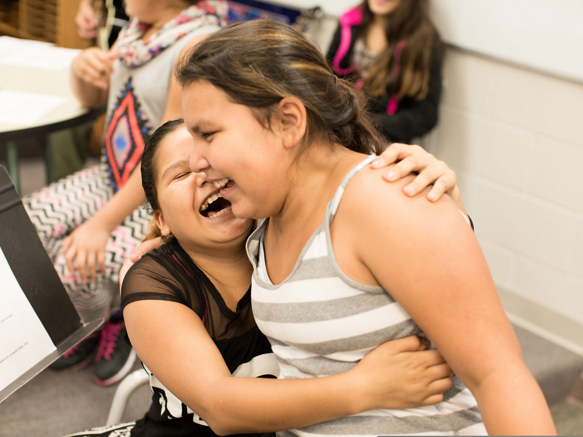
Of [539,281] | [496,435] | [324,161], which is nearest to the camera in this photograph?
[496,435]

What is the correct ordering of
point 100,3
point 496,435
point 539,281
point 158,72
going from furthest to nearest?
1. point 100,3
2. point 539,281
3. point 158,72
4. point 496,435

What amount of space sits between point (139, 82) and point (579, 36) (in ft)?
4.48

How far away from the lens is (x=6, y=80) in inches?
91.1

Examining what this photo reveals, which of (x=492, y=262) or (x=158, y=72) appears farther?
(x=492, y=262)

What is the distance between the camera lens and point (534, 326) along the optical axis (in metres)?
2.37

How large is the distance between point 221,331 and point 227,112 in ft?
1.50

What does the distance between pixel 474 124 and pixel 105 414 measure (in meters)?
1.63

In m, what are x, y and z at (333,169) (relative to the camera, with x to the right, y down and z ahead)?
(0.07, -0.08, 0.97)

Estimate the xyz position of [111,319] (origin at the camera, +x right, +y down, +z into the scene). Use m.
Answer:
(-0.64, 0.36, 2.22)

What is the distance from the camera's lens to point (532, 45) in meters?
2.06

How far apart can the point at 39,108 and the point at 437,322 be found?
1.69m

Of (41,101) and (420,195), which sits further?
(41,101)

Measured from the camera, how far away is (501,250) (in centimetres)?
239

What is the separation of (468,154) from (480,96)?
23 centimetres

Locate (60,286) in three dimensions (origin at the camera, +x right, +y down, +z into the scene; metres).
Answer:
(-0.45, 0.13, 1.22)

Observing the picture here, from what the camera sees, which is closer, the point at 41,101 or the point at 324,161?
the point at 324,161

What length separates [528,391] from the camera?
30.6 inches

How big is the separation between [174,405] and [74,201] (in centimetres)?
105

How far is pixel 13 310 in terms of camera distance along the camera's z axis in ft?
3.64

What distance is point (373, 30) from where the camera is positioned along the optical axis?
8.16ft

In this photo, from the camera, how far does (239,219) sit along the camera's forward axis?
1132 mm

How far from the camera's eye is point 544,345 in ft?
7.48
